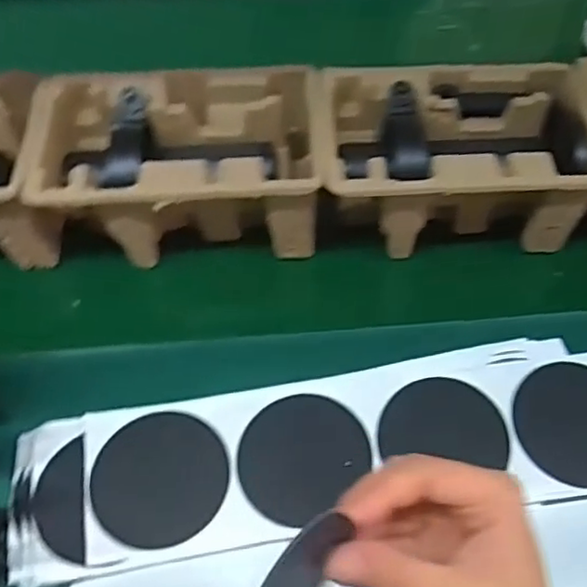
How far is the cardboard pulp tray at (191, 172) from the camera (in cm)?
55.6
